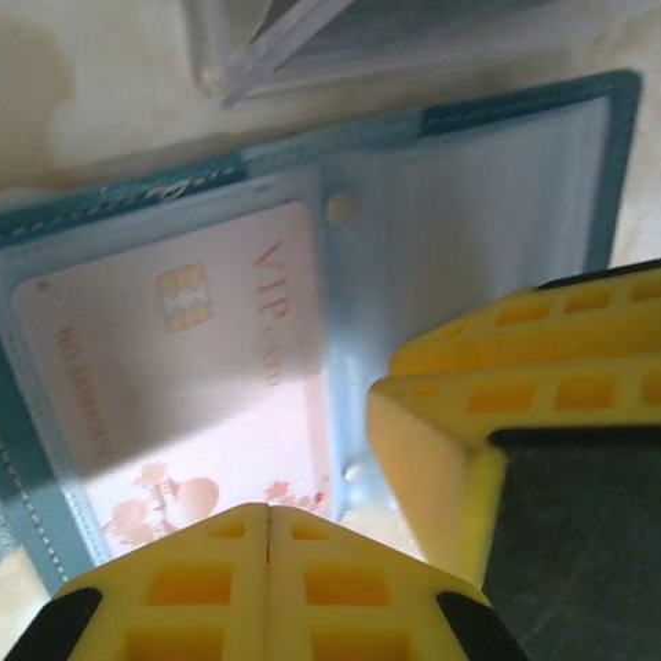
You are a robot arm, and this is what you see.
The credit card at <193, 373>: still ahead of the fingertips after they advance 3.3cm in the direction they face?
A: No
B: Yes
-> A
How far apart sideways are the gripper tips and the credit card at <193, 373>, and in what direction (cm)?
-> Left: 1.4cm
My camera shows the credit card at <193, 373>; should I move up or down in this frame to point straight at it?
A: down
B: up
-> B
